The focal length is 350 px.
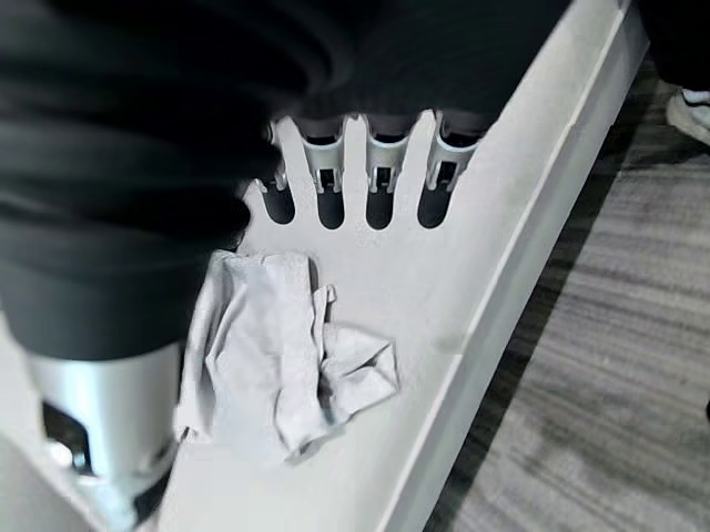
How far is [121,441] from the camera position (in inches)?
2.72

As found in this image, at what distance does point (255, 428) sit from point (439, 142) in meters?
0.374

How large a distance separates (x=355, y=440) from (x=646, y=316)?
46.0 centimetres

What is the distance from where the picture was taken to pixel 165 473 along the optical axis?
0.263 feet

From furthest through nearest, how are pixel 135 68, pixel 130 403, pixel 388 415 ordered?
pixel 388 415 → pixel 130 403 → pixel 135 68

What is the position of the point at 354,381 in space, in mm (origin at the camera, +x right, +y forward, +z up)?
(16, 343, -97)

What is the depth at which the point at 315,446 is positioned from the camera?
1.202 feet

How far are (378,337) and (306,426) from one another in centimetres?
11.6

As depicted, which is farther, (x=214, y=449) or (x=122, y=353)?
(x=214, y=449)

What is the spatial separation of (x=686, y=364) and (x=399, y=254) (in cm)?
42.6

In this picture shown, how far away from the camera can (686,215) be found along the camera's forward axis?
49.8cm

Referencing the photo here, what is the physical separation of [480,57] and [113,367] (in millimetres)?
91

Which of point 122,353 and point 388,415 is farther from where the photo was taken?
point 388,415

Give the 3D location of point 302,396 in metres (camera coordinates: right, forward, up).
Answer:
(-0.037, 0.364, -0.118)

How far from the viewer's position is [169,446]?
7.9 cm

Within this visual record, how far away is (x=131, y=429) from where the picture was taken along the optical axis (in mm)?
70

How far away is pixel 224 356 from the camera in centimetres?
43.3

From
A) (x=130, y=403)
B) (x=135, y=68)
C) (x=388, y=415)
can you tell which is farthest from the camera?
(x=388, y=415)

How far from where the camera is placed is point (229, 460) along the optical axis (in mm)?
428

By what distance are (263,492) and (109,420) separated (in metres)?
0.394

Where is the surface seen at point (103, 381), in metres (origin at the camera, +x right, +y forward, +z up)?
(-0.043, 0.065, -0.018)

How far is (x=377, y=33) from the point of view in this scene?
0.061 m
